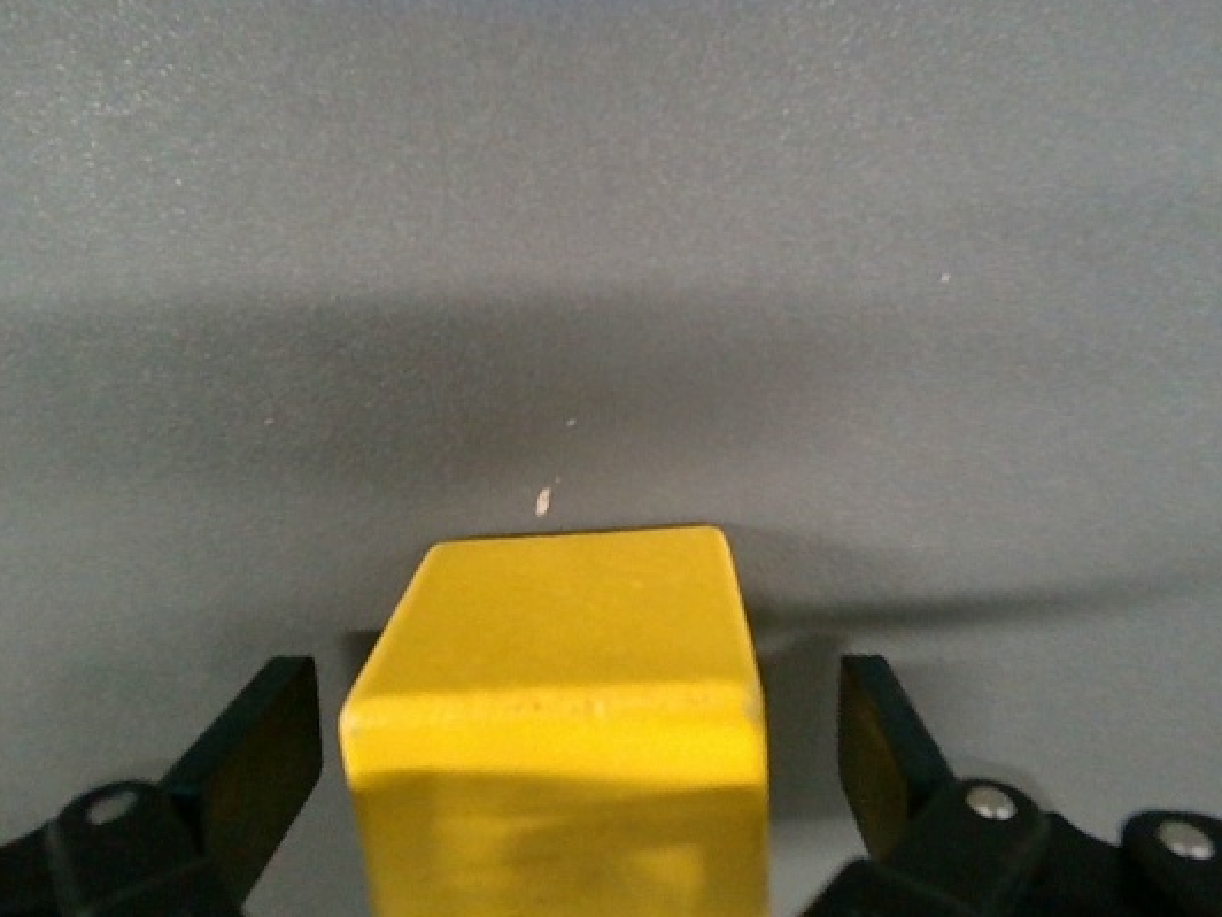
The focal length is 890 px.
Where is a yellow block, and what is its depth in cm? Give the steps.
Location: (554, 736)
Edge pixels: (341, 723), (761, 723)
Size in pixels = 761 - 341 = 420 px
Actual size ~ 4.7 cm
Depth = focal length * actual size / size in pixels = 890 * 4.7 / 420 = 10.0 cm
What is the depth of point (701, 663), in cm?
10.4
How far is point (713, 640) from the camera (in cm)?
10.9
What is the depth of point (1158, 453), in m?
0.146
